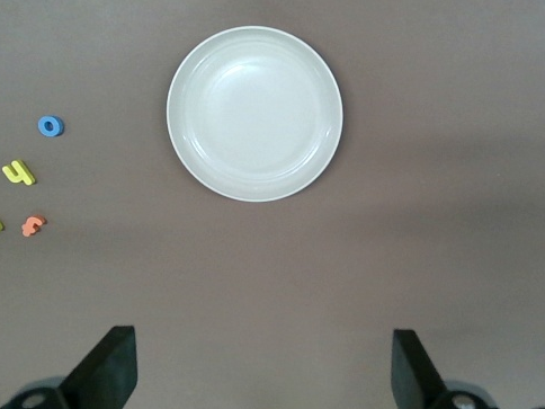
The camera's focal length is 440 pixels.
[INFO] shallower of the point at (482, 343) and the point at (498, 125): The point at (498, 125).
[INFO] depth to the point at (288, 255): 56.9 cm.
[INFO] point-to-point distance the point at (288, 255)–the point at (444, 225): 20.2 cm.
